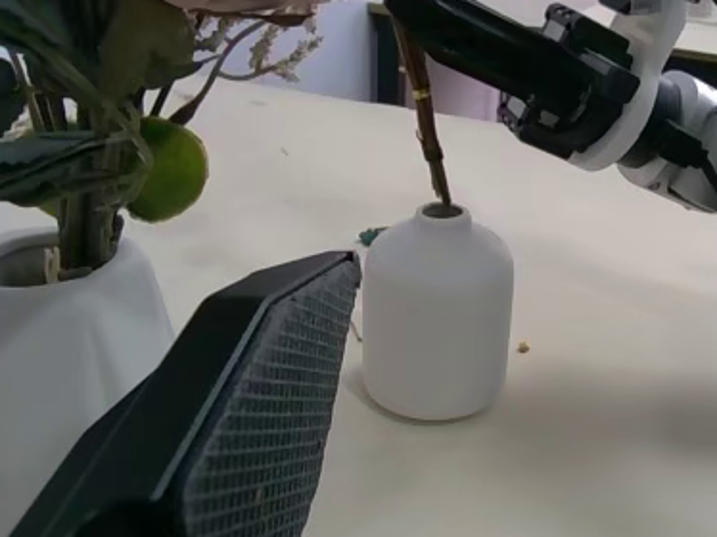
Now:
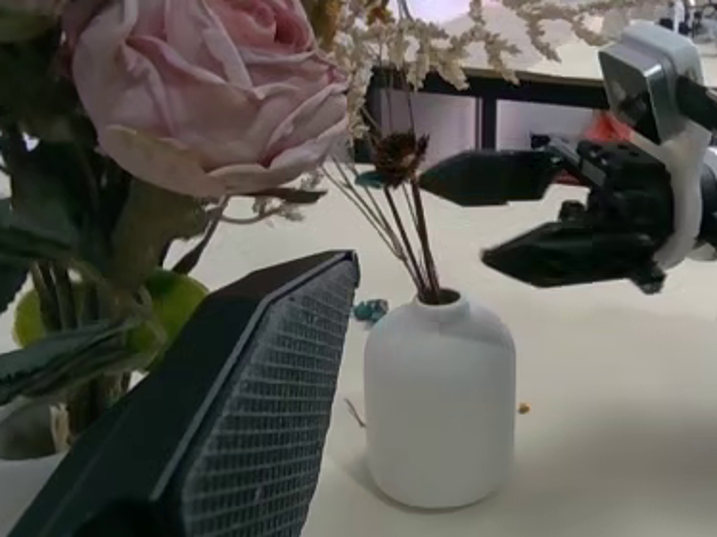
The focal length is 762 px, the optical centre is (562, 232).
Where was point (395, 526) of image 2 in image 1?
[386, 430]
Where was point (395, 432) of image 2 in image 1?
[391, 338]
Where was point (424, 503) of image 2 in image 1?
[415, 411]
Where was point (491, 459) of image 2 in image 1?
[484, 373]
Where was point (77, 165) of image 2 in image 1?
out of view
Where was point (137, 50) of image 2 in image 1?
out of view
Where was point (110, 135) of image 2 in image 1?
out of view
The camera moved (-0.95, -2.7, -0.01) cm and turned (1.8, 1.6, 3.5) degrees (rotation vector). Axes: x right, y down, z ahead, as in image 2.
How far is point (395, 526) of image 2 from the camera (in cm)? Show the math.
Same point in image 1: (386, 430)
Lens distortion: small
With the camera's turn undone = (386, 430) rotated by (-1.8, -1.6, -3.5) degrees = (375, 468)
Disparity in y = 468 − 526 = -58 px
Pixels from centre = 468 − 232 = 236 px
Depth = (focal length × move down − pixels from centre × move ahead) ÷ disparity = (762 × (-2.7) − 236 × (-0.01)) ÷ (-58) = (-2057.4 − (-2.36)) ÷ (-58) = -2055.04 ÷ (-58) = 35.4 cm
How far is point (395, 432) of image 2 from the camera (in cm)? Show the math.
Same point in image 1: (391, 338)
Lens distortion: small
With the camera's turn undone = (391, 338) rotated by (-1.8, -1.6, -3.5) degrees = (375, 374)
Disparity in y = 374 − 432 = -58 px
Pixels from centre = 374 − 232 = 142 px
Depth = (focal length × move down − pixels from centre × move ahead) ÷ disparity = (762 × (-2.7) − 142 × (-0.01)) ÷ (-58) = (-2057.4 − (-1.42)) ÷ (-58) = -2055.98 ÷ (-58) = 35.4 cm
